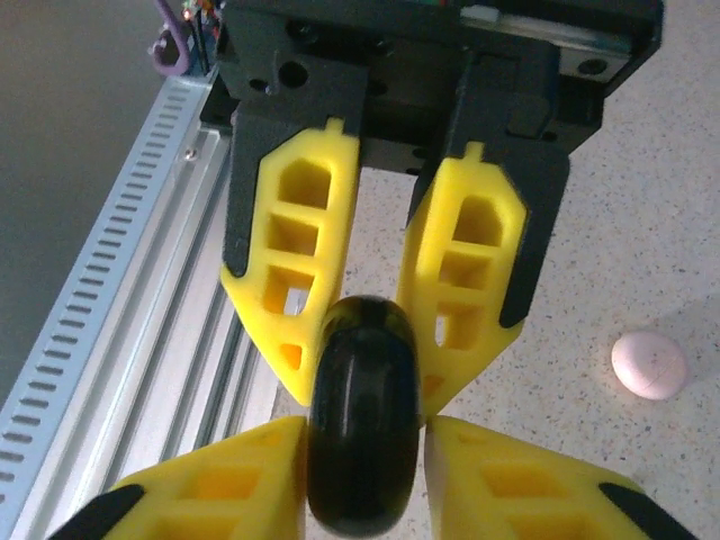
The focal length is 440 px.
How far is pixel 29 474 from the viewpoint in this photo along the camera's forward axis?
0.267 meters

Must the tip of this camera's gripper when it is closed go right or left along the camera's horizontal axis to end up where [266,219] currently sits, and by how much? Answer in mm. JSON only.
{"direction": "left", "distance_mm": 22}

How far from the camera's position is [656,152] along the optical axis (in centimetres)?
40.4

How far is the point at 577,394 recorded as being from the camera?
30.6 centimetres

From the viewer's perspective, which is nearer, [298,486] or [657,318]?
[298,486]

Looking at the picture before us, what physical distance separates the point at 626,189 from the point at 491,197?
363 mm

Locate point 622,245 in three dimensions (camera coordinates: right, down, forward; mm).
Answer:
(215, -24, 360)

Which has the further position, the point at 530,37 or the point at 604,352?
the point at 604,352

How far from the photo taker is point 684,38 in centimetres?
47.5

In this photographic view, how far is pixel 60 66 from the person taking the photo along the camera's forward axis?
16.23 inches

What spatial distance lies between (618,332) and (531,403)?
0.091m

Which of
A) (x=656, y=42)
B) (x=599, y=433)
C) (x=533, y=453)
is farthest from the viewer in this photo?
(x=599, y=433)

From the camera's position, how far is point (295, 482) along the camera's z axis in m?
0.073

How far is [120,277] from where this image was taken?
0.325 m

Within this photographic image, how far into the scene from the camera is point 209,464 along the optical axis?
7.1 cm

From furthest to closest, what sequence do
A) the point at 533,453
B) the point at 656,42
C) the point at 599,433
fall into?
the point at 599,433, the point at 656,42, the point at 533,453

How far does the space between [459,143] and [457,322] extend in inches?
1.60

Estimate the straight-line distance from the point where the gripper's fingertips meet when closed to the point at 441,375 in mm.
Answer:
21

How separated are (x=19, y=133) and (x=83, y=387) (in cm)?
24.3

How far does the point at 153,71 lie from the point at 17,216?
0.592ft

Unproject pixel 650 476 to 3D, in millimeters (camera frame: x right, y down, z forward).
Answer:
(190, 132, 286)

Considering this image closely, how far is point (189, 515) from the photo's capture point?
58 mm

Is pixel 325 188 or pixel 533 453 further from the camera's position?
pixel 325 188

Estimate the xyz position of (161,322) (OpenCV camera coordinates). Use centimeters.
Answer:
(-14.3, 3.4, 31.3)

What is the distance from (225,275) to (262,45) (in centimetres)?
5.0

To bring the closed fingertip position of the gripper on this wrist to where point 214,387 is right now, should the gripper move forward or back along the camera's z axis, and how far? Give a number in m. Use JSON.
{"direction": "forward", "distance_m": 0.203}

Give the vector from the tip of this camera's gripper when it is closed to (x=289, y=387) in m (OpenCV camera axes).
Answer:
(-0.018, -0.009, 0.008)
